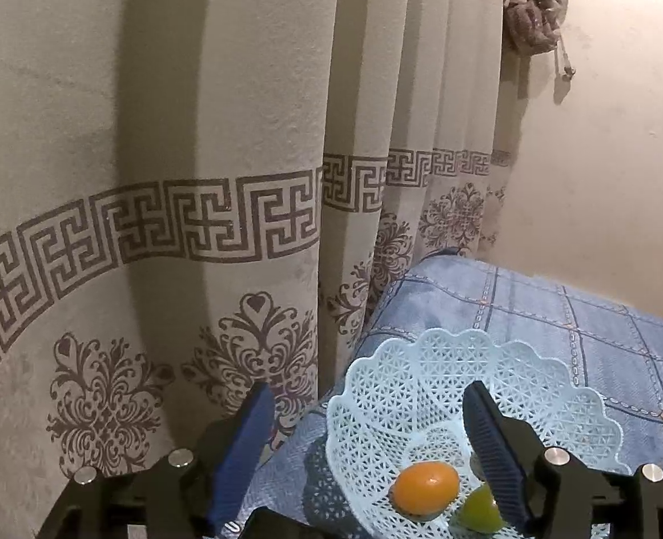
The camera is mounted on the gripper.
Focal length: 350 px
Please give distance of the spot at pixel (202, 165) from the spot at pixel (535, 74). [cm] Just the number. 118.1
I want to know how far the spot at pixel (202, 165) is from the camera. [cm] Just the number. 18.2
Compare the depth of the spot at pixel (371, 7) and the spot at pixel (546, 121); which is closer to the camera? spot at pixel (371, 7)
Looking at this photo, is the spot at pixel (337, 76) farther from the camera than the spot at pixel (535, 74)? No.
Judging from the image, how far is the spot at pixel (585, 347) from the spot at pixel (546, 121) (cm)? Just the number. 91.7
